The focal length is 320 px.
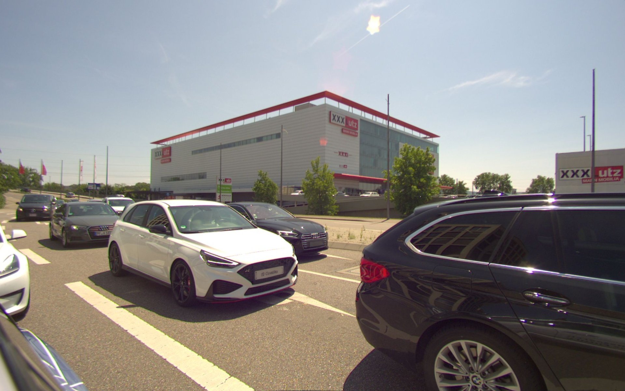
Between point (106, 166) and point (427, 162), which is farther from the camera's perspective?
point (106, 166)

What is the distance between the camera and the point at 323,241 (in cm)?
794

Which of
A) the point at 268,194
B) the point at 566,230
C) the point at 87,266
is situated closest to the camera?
the point at 566,230

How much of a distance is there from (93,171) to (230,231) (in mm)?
84230

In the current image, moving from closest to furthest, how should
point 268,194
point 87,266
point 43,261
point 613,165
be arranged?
point 87,266 < point 43,261 < point 613,165 < point 268,194

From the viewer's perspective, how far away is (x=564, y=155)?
30.0 meters

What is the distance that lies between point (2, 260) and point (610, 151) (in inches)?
1499

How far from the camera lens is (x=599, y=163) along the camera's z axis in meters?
28.2

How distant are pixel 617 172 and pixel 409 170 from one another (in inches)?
656

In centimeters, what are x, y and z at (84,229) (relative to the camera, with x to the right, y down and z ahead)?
(-675, 102, 982)

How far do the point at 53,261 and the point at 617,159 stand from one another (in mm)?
37951

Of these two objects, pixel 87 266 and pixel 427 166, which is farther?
pixel 427 166

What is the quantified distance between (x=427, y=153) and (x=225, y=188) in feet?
116

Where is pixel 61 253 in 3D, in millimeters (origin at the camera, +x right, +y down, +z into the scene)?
(-6840, 1597, 9029)

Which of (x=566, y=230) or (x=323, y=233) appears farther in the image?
(x=323, y=233)

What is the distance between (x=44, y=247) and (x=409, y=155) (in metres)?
30.3

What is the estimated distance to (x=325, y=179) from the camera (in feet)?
147

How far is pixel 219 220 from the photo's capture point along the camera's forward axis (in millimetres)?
6583

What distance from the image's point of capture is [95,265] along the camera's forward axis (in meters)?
7.29

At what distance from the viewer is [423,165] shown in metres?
33.8

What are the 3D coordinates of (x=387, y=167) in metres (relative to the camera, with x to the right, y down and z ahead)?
(7.52, -2.44, 30.61)

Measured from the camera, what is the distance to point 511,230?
6.70 feet

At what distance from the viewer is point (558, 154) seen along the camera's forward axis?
99.3ft
